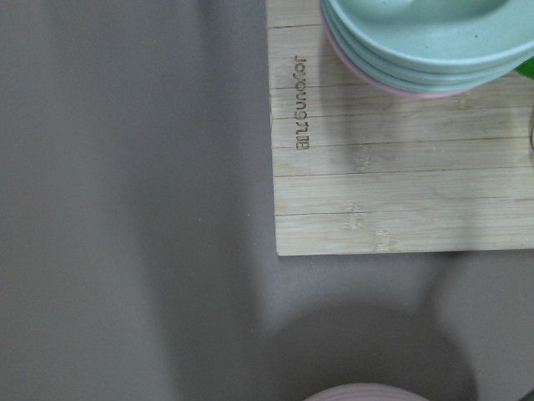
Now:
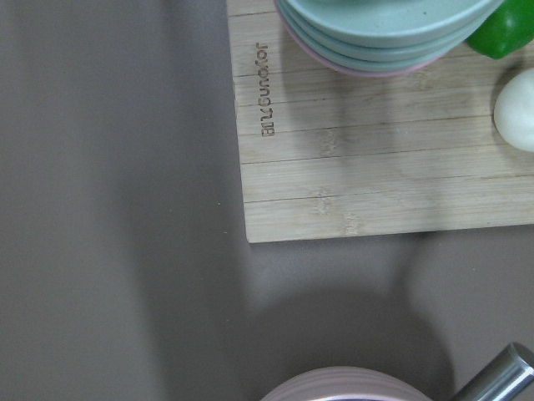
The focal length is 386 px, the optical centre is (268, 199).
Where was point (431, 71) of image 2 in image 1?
[471, 90]
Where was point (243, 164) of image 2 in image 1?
[276, 176]
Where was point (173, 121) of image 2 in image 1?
[206, 130]
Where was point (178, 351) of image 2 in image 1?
[201, 361]
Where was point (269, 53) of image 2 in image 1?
[308, 66]
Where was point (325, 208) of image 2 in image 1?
[357, 224]
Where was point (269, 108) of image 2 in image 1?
[305, 121]
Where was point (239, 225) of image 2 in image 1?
[268, 237]
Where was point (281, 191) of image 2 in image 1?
[313, 205]
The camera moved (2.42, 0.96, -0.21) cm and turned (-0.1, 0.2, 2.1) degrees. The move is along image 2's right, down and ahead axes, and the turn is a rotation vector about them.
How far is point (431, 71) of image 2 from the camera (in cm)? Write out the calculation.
In image 1: (471, 90)
Lens distortion: small
Without the rotation = (471, 90) rotated by (0.1, -0.2, -2.1) degrees = (465, 82)
Parallax in x = 465 - 431 = 34 px
Pixels from centre = 465 - 268 = 197 px
Depth = (focal length × move right - pixels from centre × move ahead) / parallax = (386 × 2.42 - 197 × (-0.21)) / 34 = (934.12 - (-41.37)) / 34 = 975.49 / 34 = 28.7 cm
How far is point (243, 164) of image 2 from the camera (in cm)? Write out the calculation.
In image 1: (276, 176)
Lens distortion: small
Without the rotation = (276, 176) rotated by (0.1, -0.2, -2.1) degrees = (274, 175)
Parallax in x = 274 - 243 = 31 px
Pixels from centre = 274 - 268 = 6 px
Depth = (focal length × move right - pixels from centre × move ahead) / parallax = (386 × 2.42 - 6 × (-0.21)) / 31 = (934.12 - (-1.26)) / 31 = 935.38 / 31 = 30.2 cm
